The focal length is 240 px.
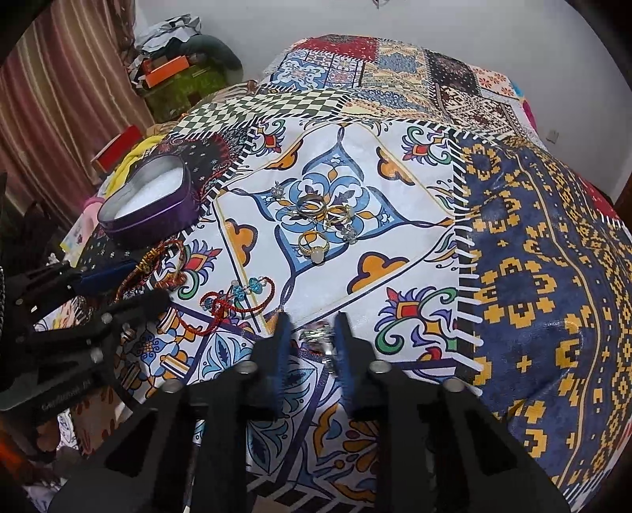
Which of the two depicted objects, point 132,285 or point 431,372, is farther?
point 132,285

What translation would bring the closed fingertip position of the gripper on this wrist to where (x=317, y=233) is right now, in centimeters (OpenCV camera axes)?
(0.5, -5.5, 3.1)

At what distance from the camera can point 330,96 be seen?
0.792 ft

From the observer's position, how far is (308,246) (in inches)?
6.08

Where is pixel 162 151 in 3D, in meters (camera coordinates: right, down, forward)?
(-0.191, -0.145, 0.258)

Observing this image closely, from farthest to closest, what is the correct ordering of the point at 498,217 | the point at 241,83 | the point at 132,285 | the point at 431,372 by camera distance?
the point at 241,83 > the point at 132,285 > the point at 498,217 > the point at 431,372

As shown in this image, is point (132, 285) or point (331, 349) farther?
point (132, 285)

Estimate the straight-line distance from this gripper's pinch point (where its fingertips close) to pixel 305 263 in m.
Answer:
0.040

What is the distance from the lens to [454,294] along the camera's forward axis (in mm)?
103

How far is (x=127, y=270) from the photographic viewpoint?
0.505ft

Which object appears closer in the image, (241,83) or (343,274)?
(343,274)

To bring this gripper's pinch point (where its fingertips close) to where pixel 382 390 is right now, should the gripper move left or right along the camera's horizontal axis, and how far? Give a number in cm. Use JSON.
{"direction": "right", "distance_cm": 2.3}

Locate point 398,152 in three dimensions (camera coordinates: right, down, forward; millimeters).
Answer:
(74, -89, 176)

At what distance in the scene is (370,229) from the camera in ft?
0.521

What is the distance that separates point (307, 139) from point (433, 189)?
11.4 cm

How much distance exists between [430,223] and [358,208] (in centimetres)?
5.3

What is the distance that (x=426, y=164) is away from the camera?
167mm

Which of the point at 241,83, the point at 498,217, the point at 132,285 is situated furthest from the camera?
the point at 241,83

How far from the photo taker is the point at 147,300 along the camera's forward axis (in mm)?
128

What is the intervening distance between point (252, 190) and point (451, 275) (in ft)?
0.521

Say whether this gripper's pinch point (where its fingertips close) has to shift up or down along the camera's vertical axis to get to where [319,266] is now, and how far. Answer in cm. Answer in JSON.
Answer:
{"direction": "up", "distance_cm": 3.3}

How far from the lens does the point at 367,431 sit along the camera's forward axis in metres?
0.082

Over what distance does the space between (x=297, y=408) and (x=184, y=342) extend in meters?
0.075

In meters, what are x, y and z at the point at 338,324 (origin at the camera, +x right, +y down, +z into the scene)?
(0.014, 0.030, 0.112)

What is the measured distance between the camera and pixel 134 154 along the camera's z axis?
0.397 m

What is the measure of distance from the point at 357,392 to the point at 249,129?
0.864ft

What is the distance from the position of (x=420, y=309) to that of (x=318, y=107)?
224mm
